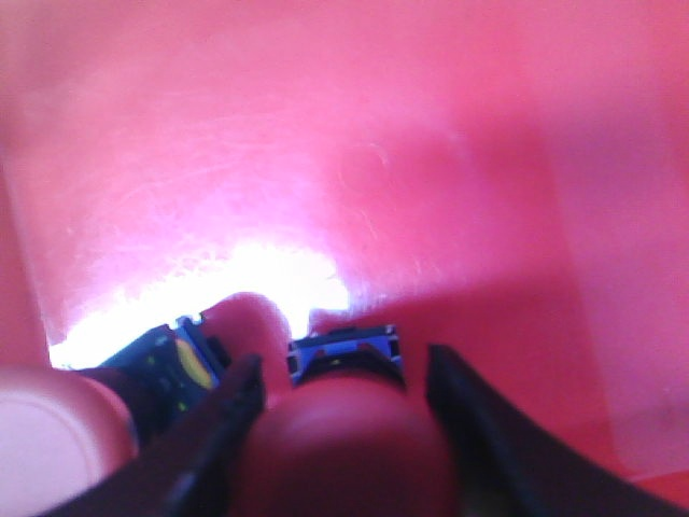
Camera distance of the red button at (345, 432)? Tell me briefly.
3.3in.
does pixel (176, 27) sit further than 4in away from the lens
yes
Depth estimate for pixel (539, 294), please. Tell me briefly.
About 6.2in.
In this picture, how far from the camera is the red tray at (431, 162)? Answer in a sentence.
I'd estimate 6.3in.
need distance the red tray at (431, 162) to the red button at (345, 432)
Tell me briefly.
roughly 3.9in
Distance of pixel (30, 140) from the lens? Tell me briefly.
Roughly 6.7in.
Need the closer of pixel (71, 432) and pixel (654, 327) to the camera. Tell me briefly.
Closer: pixel (71, 432)
